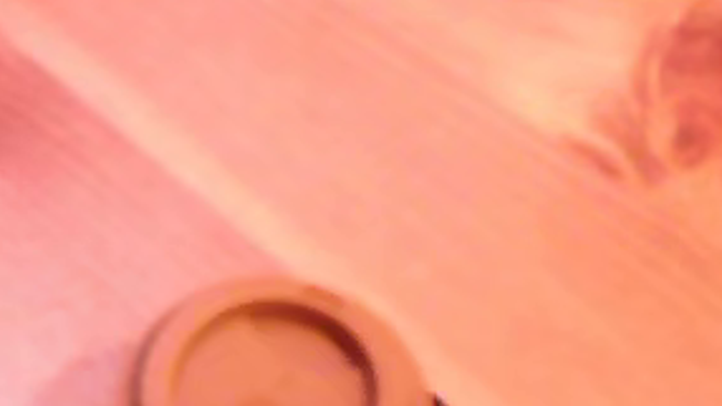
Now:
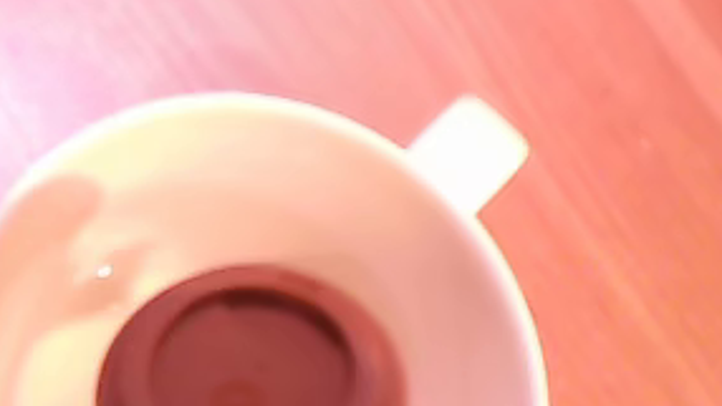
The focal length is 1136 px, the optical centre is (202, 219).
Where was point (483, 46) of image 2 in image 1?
out of view
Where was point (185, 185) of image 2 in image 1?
out of view
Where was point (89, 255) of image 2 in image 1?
out of view
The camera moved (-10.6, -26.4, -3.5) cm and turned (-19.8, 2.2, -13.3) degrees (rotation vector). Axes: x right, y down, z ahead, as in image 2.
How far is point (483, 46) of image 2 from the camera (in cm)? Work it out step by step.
Match in image 1: out of view, so can't triangulate
Depth: about 25.4 cm
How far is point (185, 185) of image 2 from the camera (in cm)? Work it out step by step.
Match in image 1: out of view, so can't triangulate
Depth: about 16.4 cm
